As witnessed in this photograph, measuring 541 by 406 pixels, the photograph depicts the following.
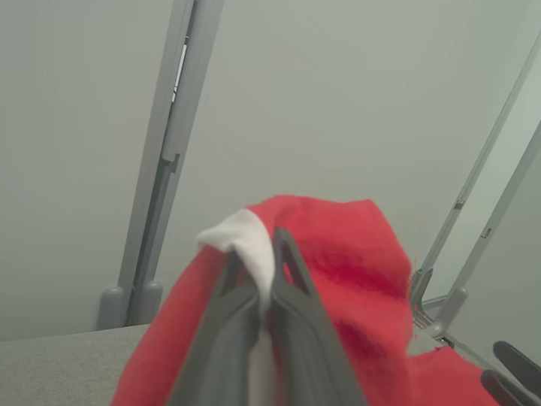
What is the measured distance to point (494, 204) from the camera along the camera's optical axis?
1098 mm

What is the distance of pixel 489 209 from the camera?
1103 millimetres

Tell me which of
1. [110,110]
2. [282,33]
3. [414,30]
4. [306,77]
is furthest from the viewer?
[414,30]

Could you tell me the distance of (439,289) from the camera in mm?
1204

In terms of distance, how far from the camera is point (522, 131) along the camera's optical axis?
3.485 feet

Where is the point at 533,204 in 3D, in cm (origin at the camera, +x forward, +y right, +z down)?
(101.7, 73.3, 0.3)

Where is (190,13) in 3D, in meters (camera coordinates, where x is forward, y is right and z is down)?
(0.547, -0.118, -0.278)

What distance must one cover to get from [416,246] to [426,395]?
2.774 ft

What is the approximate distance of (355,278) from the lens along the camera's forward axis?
0.11 meters

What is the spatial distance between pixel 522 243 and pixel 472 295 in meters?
0.21

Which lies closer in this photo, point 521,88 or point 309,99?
point 309,99

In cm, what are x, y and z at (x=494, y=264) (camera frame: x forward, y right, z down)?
(107.4, 65.9, 18.1)

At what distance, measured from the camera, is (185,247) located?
0.71m

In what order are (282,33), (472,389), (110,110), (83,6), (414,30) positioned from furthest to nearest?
(414,30) → (282,33) → (110,110) → (83,6) → (472,389)

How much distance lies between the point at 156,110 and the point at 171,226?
0.21 m

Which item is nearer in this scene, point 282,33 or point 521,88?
point 282,33

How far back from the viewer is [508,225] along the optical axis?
1.06 meters

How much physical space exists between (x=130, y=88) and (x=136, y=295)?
383mm

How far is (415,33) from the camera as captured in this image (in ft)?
2.59

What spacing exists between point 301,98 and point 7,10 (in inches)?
18.29

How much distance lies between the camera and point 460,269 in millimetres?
1155

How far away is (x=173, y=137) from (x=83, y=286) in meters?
0.30
